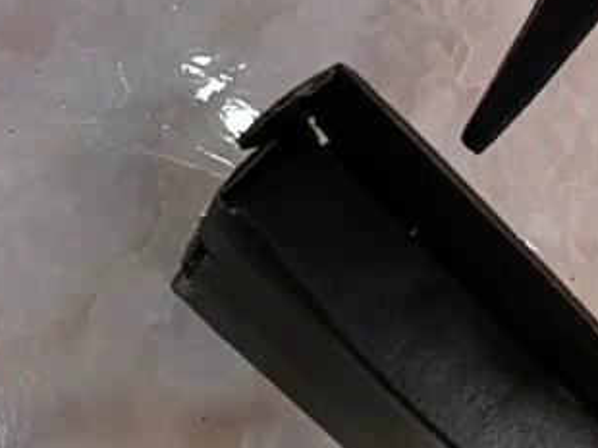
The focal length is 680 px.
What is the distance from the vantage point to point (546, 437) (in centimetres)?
13.3

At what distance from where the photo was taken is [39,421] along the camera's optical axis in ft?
0.582

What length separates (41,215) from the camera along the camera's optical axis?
19.7cm

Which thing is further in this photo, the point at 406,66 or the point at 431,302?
the point at 406,66

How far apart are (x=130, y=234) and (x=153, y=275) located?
0.014 meters

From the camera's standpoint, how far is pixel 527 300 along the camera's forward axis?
0.415ft

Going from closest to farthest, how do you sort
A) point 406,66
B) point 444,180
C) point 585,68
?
point 444,180
point 406,66
point 585,68

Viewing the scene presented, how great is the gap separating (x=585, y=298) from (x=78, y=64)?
8.08 inches

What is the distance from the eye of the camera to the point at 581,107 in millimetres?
283

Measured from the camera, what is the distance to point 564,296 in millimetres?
119

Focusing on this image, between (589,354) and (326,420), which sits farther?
(326,420)

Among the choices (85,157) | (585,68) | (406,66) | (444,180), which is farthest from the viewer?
(585,68)

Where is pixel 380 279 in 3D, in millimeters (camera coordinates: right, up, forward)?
(16, -11, 134)

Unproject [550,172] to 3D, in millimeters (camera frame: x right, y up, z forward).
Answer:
(102, 21, 264)

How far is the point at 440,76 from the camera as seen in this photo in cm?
26.2

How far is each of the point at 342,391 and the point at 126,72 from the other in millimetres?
131

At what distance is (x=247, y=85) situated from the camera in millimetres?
234

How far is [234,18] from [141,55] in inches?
1.52

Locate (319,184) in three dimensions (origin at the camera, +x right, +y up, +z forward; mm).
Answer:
(4, 8, 136)

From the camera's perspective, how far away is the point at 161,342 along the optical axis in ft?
0.643

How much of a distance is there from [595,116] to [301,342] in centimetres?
20.3

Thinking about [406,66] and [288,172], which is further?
[406,66]
